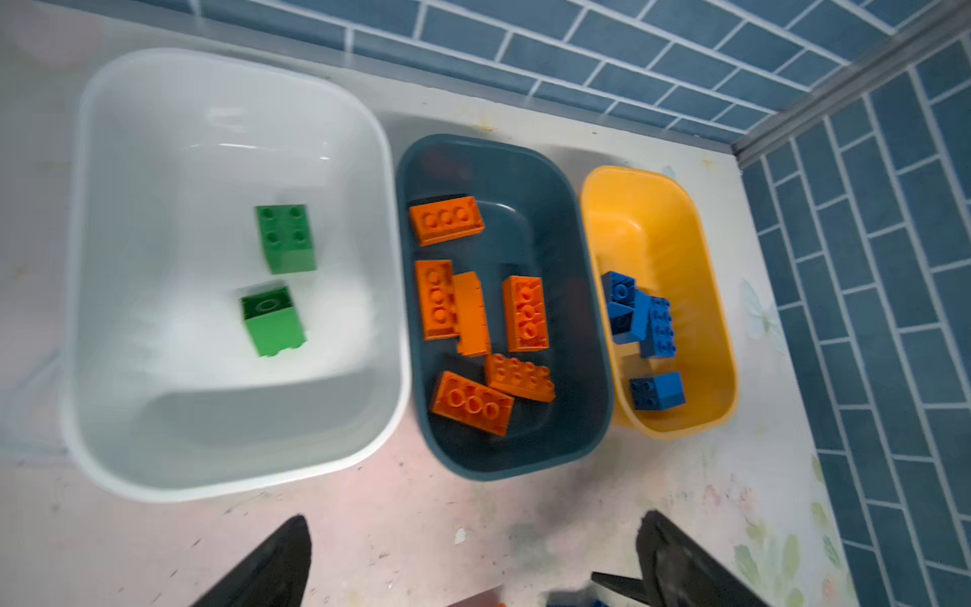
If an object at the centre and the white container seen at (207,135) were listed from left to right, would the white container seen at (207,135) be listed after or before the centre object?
before
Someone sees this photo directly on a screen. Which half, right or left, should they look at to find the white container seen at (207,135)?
left
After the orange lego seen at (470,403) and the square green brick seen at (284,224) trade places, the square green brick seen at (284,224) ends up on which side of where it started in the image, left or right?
right
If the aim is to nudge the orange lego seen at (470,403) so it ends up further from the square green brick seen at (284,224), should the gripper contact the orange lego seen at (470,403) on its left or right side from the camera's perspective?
left
